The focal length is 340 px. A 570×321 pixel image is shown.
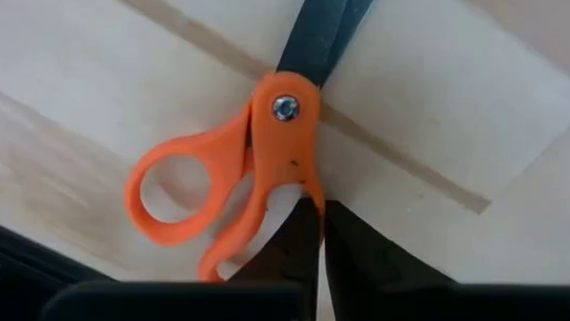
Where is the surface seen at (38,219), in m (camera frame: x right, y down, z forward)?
(-0.078, 0.019, 0.109)

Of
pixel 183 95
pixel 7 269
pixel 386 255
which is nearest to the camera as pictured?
pixel 386 255

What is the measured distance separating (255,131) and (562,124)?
0.079m

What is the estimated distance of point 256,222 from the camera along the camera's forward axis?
9.9 centimetres

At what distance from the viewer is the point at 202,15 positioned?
0.264 feet

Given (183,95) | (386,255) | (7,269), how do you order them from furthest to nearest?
1. (7,269)
2. (183,95)
3. (386,255)

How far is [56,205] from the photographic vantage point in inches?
4.19

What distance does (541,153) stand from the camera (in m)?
0.089

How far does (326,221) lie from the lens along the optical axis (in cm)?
9.0

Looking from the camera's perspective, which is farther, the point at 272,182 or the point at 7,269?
the point at 7,269

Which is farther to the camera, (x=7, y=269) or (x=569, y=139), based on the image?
(x=7, y=269)

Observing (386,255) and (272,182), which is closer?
(386,255)

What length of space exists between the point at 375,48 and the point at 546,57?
4.0cm

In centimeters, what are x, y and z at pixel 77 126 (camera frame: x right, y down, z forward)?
(-5.8, -0.9, 9.5)

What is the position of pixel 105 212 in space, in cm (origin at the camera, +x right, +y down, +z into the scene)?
(-5.5, 1.6, 10.6)

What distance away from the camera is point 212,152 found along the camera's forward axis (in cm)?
9.2

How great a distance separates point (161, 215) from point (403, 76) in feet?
0.267

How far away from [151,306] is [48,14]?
0.083 metres

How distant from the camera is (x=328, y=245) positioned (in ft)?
0.289

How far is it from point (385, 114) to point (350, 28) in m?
0.023

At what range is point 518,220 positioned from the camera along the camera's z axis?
98 millimetres

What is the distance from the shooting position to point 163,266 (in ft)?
0.374

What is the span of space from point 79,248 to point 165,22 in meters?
0.080
